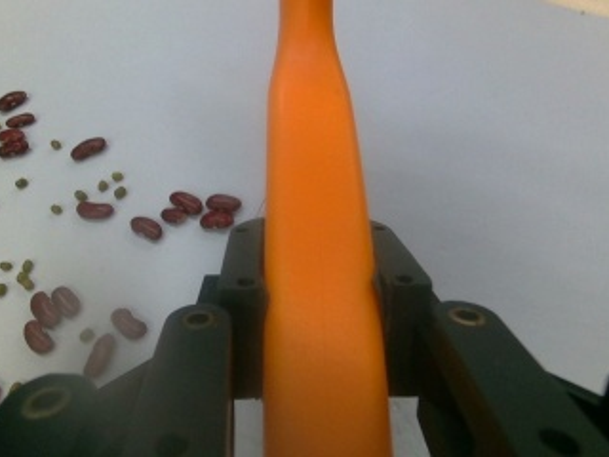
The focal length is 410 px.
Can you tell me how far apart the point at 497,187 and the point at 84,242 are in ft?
0.599

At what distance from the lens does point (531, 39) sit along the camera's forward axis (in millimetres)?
233

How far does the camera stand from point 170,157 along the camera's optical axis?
0.638 feet

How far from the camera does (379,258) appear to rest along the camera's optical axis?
0.088 metres

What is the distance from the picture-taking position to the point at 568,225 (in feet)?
0.590

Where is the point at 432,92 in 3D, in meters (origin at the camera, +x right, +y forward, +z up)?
(0.064, 0.215, 0.069)

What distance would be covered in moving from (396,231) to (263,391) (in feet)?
0.377

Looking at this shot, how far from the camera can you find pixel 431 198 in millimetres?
185

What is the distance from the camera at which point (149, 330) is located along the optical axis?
0.155 m

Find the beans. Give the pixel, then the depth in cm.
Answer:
(21,183), 18.5 cm

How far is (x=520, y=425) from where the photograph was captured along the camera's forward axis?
50mm

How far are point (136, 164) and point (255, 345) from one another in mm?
144

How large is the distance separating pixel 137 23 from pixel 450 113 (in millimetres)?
188

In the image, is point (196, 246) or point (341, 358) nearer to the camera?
point (341, 358)

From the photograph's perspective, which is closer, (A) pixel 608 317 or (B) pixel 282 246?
(B) pixel 282 246

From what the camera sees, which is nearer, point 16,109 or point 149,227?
point 149,227

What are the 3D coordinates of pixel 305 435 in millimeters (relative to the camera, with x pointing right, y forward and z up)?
(0, 69, -35)

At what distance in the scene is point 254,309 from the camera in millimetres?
78
